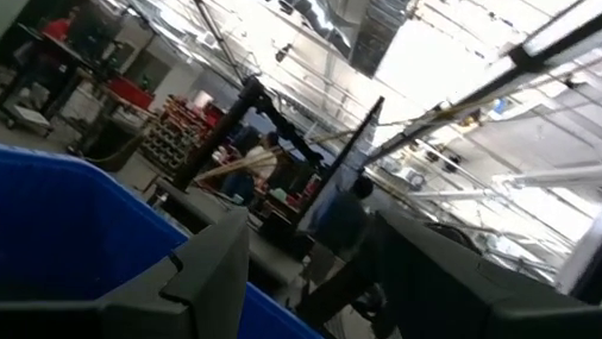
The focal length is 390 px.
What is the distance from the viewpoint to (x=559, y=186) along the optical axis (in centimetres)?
368.1

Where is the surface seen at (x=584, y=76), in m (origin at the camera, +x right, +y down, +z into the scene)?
(1.902, -0.626, 2.660)

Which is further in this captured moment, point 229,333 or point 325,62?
point 325,62

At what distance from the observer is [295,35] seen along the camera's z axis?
475.9 cm

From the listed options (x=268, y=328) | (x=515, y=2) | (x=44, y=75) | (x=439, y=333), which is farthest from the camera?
(x=44, y=75)

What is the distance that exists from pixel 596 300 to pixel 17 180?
29.77 inches

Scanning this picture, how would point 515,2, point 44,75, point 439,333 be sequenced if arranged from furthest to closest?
1. point 44,75
2. point 515,2
3. point 439,333

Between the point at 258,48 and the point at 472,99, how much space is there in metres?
3.200

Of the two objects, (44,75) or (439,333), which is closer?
(439,333)

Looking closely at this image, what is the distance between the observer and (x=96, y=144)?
353.6cm

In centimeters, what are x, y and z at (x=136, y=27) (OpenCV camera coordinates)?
(-212.2, -182.0, 475.2)

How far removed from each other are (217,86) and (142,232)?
4.782 m

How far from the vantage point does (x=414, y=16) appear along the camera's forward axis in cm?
298.3

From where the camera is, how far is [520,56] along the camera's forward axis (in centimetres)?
184.3

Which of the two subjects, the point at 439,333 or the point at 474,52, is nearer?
the point at 439,333

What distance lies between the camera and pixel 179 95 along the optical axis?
15.970ft

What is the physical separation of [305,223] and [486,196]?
4.258m

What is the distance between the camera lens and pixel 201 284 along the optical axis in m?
0.063

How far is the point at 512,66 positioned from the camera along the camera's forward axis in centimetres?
189.6

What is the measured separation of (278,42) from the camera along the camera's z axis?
4809 mm

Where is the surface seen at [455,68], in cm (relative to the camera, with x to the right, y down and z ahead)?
(131.2, -86.8, 333.8)

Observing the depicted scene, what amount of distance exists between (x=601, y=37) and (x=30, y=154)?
6.129 feet

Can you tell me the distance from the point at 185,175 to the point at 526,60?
1.626 meters
